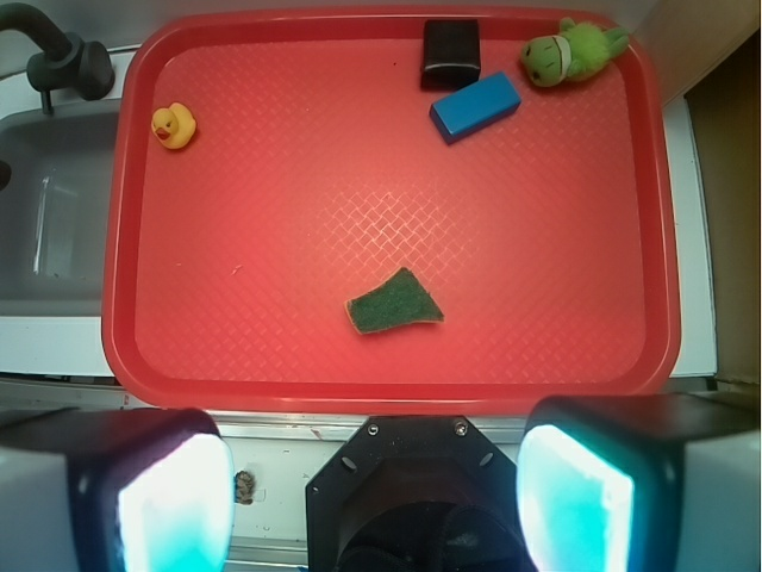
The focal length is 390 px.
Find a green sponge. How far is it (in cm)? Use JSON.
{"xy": [393, 302], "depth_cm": 26.1}
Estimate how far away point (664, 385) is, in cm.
28.0
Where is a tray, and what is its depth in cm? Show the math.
Pixel: (298, 203)
Opposite edges: (111, 207), (670, 213)
Size in pixels = sqrt((670 - 111)^2 + (213 - 207)^2) = 559 px
Physical size ≈ 43.1 cm
Distance from the camera = focal length * physical size / size in pixels = 390 * 43.1 / 559 = 30.1 cm
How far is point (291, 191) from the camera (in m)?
0.307
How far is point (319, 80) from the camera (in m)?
0.316
